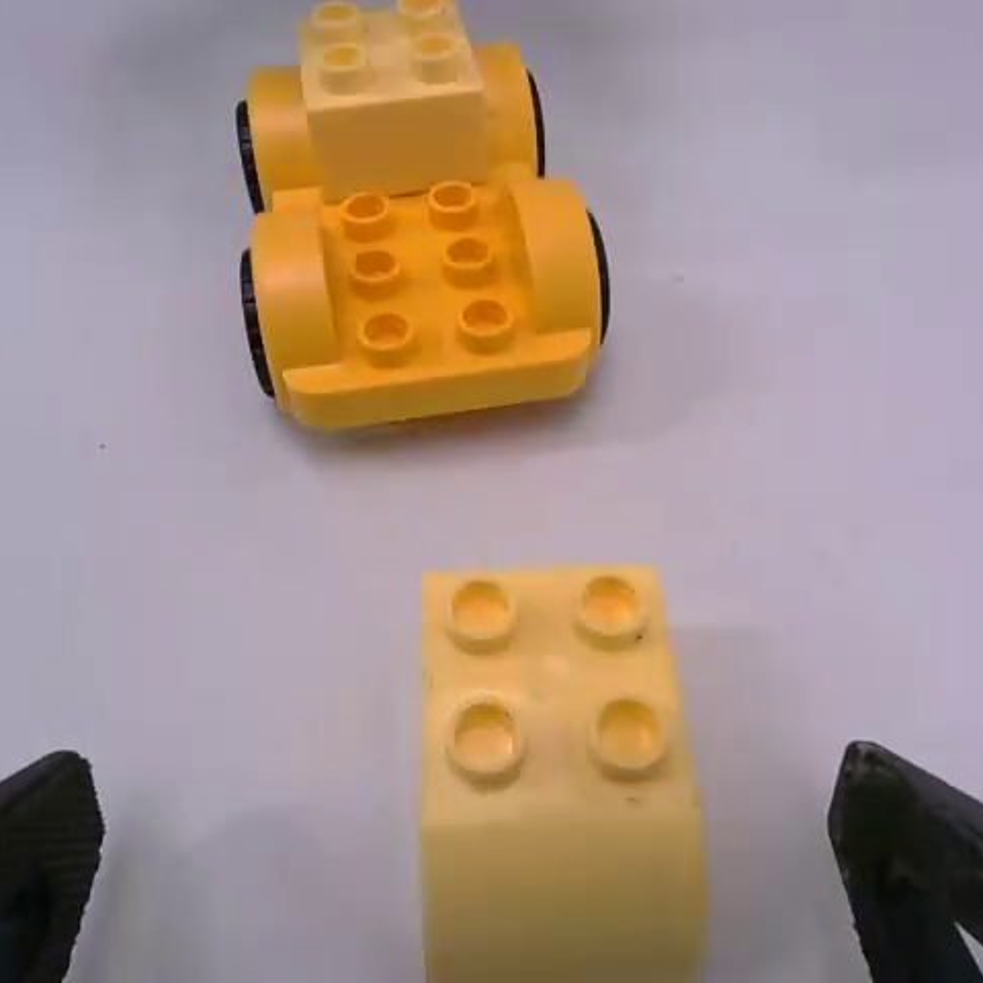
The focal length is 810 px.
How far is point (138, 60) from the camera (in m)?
0.232
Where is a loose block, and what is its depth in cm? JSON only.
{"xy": [560, 822], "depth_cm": 8.6}
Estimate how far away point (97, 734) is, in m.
0.119
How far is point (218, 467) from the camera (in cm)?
14.6
